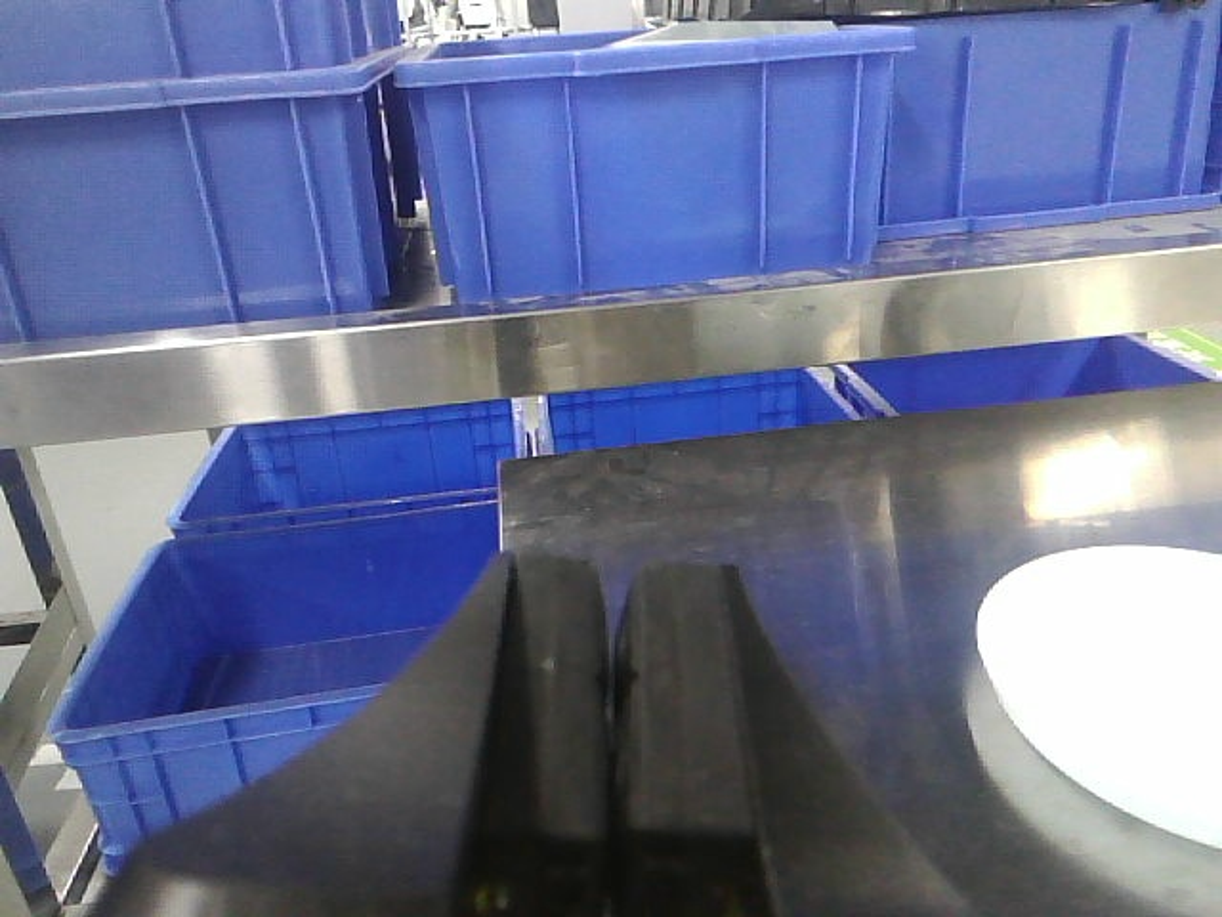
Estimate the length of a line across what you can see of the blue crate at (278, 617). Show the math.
Actual size ≈ 50.0 cm
Opposite edges: (64, 754), (451, 509)
Size in pixels = √((451 − 64)² + (754 − 509)²) = 458 px
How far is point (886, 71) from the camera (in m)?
0.66
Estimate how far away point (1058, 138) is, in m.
0.80
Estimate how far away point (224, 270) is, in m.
0.64
